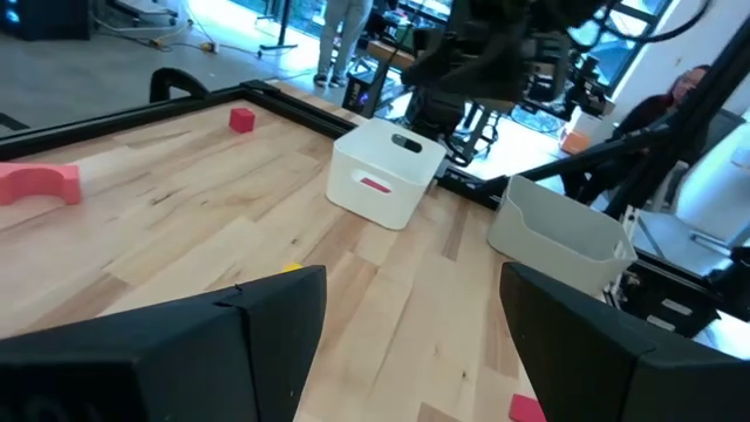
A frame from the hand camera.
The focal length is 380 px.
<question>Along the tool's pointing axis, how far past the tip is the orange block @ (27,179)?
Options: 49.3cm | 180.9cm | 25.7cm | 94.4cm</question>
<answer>25.7cm</answer>
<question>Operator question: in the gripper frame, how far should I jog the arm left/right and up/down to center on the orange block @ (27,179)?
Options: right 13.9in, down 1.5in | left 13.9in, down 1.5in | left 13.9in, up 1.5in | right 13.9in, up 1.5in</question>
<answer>left 13.9in, down 1.5in</answer>
